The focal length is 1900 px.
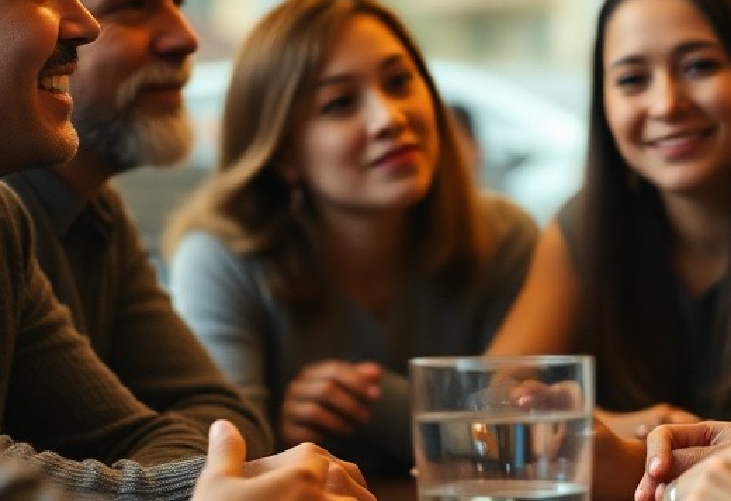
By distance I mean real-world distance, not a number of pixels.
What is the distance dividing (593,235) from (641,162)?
0.13m

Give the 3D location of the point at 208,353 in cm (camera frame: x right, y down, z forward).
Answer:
(-21, 14, 256)

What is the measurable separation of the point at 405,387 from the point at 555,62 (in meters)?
2.59

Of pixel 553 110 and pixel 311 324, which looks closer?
pixel 311 324

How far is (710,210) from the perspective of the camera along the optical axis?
2879 millimetres

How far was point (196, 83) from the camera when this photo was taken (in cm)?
495

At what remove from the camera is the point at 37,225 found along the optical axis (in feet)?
8.09

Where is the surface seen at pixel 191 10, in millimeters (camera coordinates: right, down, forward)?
(-451, -625, 4977)

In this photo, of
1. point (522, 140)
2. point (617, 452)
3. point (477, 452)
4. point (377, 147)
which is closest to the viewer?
point (477, 452)

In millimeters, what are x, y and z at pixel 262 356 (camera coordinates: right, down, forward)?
(-154, 159, 2908)

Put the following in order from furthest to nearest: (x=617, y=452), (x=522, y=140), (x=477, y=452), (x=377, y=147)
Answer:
(x=522, y=140) > (x=377, y=147) > (x=617, y=452) > (x=477, y=452)

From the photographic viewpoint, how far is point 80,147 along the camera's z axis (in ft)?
8.43

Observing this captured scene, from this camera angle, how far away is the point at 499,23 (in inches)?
197

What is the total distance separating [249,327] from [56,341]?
818 mm

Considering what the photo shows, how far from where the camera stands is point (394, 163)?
293 cm

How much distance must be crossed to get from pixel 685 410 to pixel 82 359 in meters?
0.95

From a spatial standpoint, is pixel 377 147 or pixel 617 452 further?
pixel 377 147

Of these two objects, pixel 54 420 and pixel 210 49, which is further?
pixel 210 49

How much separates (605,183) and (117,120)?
78cm

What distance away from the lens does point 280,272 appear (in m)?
2.96

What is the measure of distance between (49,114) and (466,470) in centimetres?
85

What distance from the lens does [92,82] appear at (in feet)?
8.86

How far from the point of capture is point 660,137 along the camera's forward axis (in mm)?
2817
